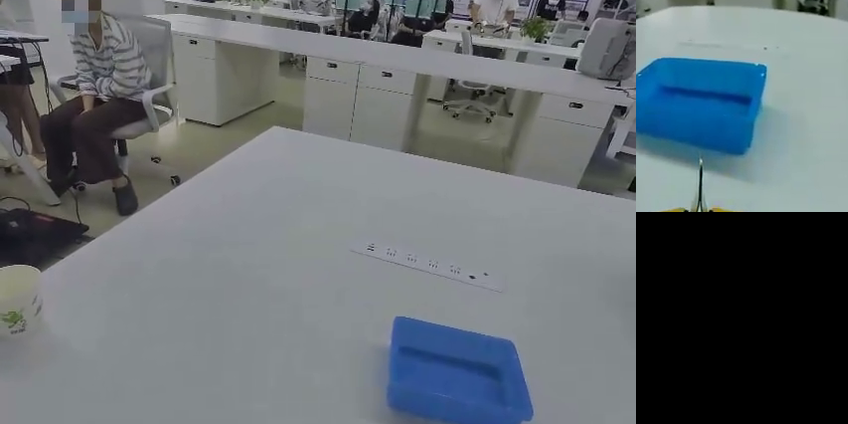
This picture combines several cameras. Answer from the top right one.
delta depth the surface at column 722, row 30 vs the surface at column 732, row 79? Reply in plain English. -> By about 31 cm.
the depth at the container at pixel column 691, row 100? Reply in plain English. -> Close to 29 cm.
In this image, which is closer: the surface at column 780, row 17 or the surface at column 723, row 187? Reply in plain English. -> Looks like the surface at column 723, row 187.
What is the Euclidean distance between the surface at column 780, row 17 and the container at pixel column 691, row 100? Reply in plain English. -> I get 63 cm.
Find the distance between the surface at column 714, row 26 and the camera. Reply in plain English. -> It's roughly 65 cm from the lens.
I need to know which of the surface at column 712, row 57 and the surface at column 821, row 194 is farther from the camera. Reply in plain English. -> The surface at column 712, row 57 is the more distant one.
